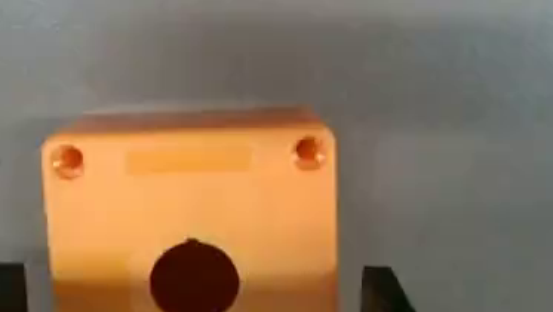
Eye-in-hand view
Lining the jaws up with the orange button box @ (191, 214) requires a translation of 0.0cm to the left and 2.1cm up.
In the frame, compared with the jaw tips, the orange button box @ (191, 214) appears higher.
